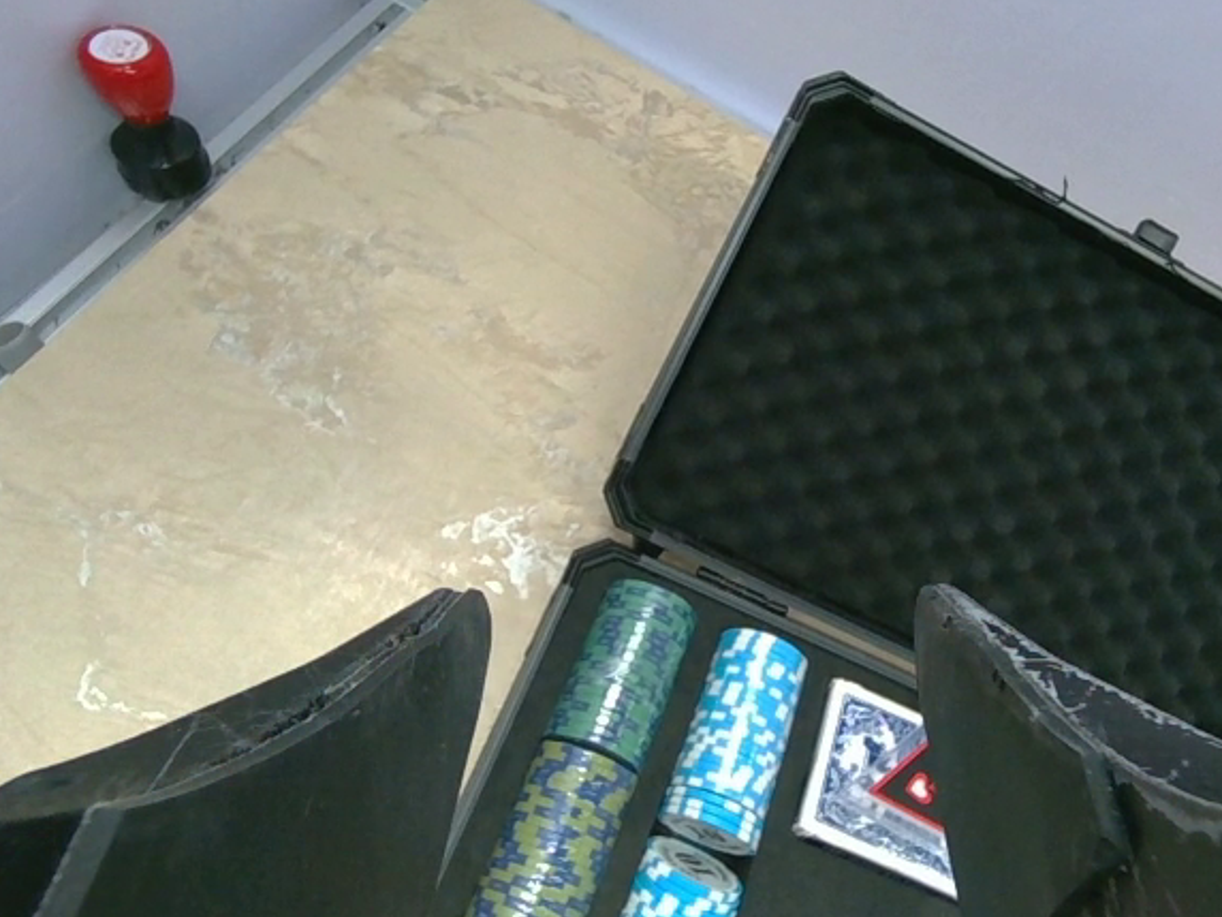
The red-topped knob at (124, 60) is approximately 3.5 cm in width.
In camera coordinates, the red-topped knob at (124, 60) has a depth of 40.8 cm.
